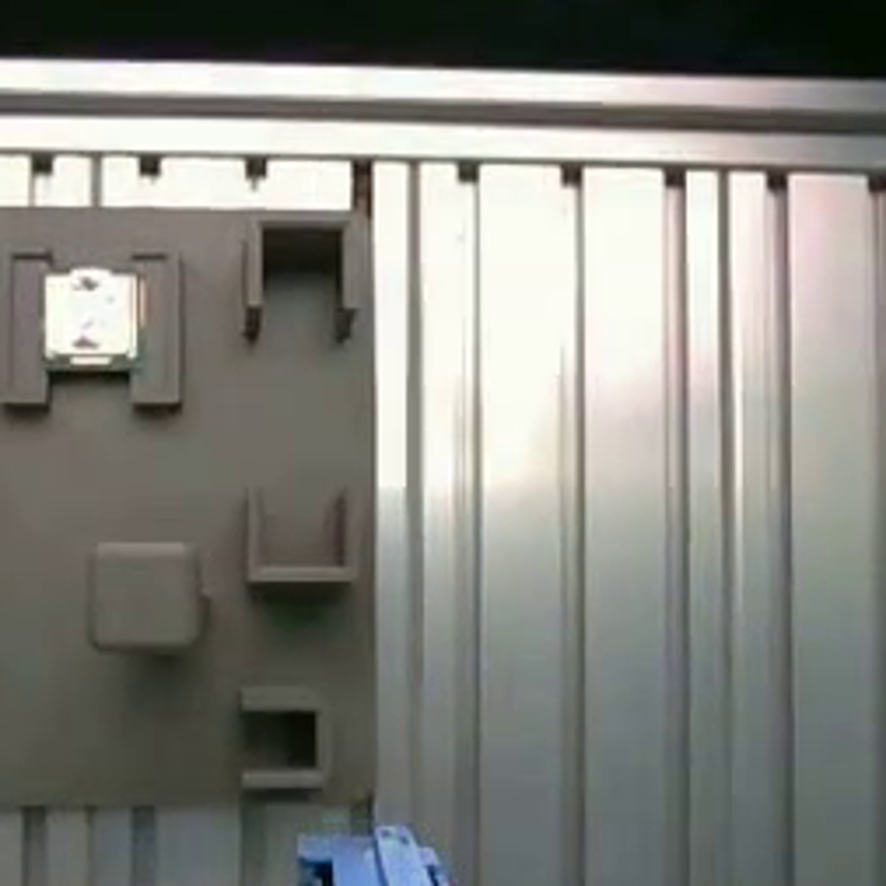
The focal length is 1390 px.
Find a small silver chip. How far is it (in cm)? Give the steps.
Pixel: (92, 309)
Edges: (92, 267), (92, 369)
Span in pixels = 369 - 267 = 102 px
True span ~ 3.6 cm
Distance = focal length * true span / span in pixels = 1390 * 3.6 / 102 = 49.1 cm
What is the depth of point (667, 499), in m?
0.524
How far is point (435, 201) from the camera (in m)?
0.520
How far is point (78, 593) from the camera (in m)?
0.500
